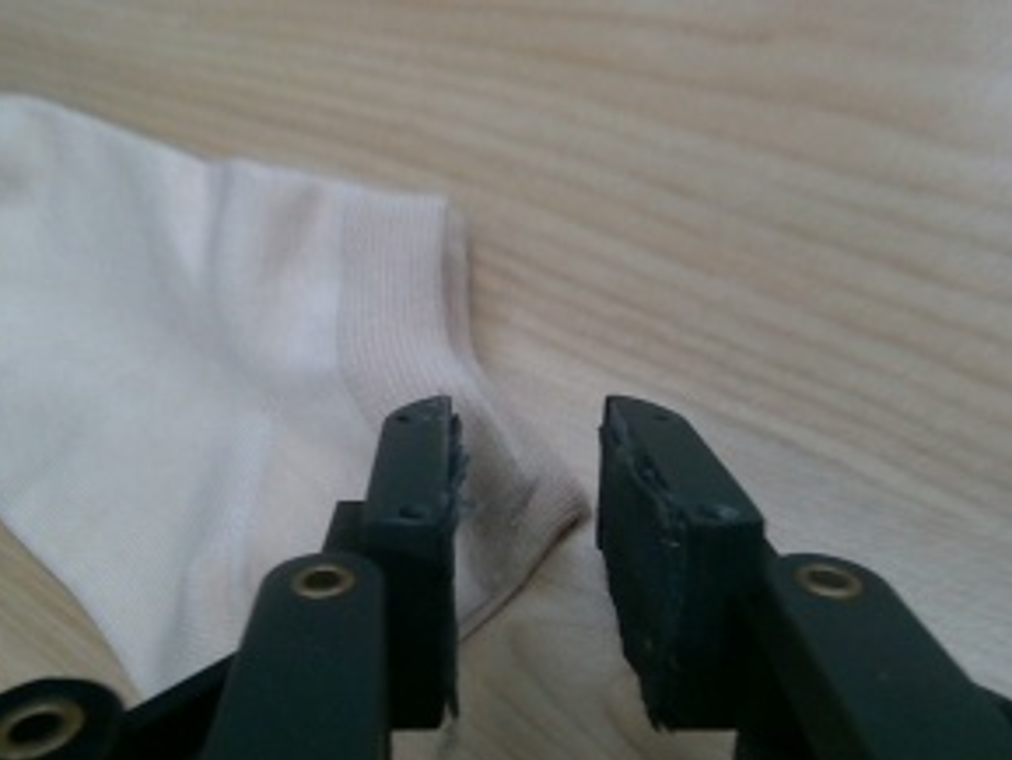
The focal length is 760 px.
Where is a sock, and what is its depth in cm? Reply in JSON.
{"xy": [113, 383], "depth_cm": 15.1}
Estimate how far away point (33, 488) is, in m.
0.142
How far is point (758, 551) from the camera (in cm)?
7.0
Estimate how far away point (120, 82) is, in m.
0.204
